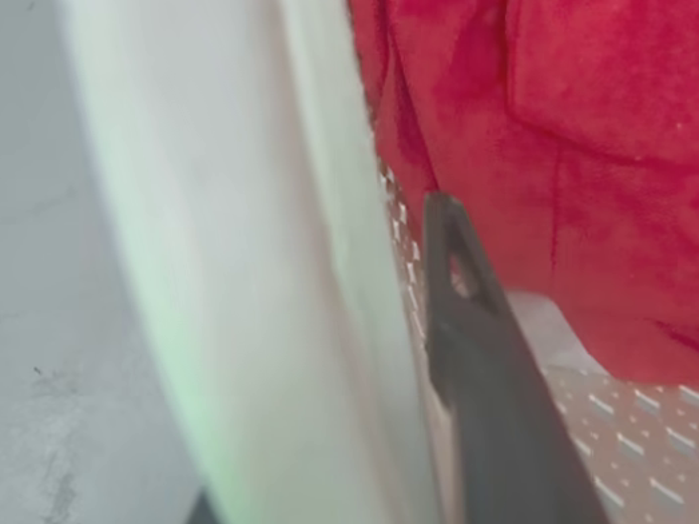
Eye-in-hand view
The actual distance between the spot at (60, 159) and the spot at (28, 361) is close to 0.075 m.
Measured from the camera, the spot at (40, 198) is 0.247 m away.
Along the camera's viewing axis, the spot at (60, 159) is 0.243 m out.
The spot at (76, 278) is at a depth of 0.249 m.
